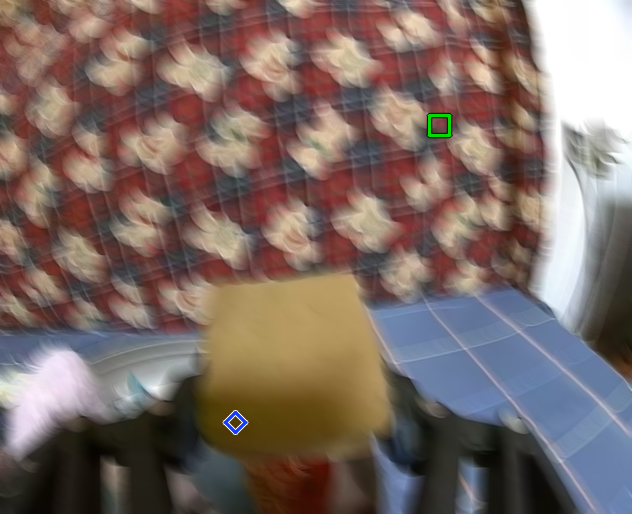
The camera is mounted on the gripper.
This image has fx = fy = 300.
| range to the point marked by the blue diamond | 7.2 centimetres. |
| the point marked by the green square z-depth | 33.9 centimetres. |
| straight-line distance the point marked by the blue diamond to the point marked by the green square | 39.2 centimetres. |
